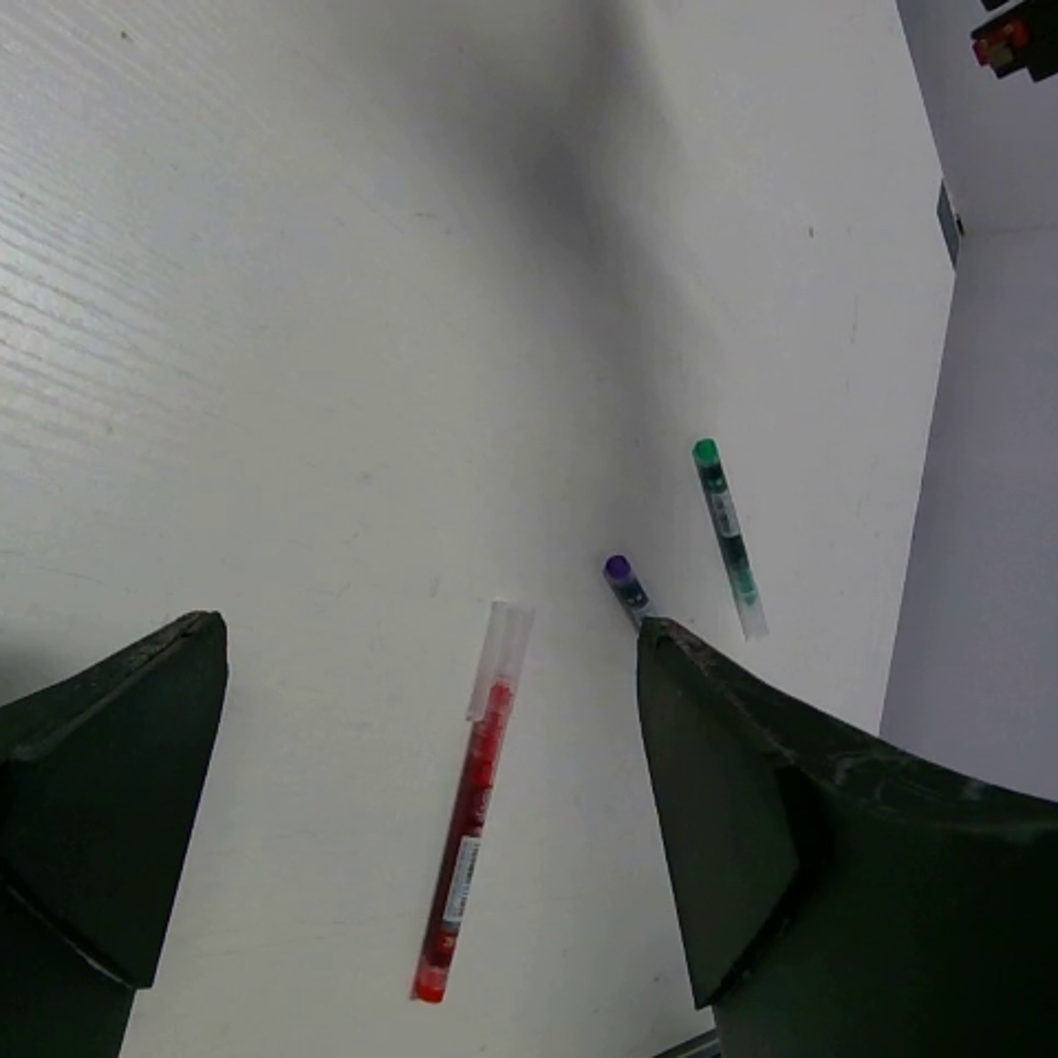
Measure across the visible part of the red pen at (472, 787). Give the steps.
True size ≈ 14.1 cm
Endpoints: (425, 999), (514, 605)
Apparent size = √((514 − 425)² + (999 − 605)²) = 404 px
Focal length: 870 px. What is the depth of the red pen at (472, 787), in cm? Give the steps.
Distance from the camera = focal length × true size ÷ apparent size = 870 × 14.1 ÷ 404 = 30.4 cm
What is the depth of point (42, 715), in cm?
9.7
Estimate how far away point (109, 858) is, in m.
0.103
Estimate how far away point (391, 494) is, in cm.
26.6
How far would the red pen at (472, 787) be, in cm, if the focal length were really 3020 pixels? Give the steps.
Distance from the camera = focal length × true size ÷ apparent size = 3020 × 14.1 ÷ 404 = 105.4 cm
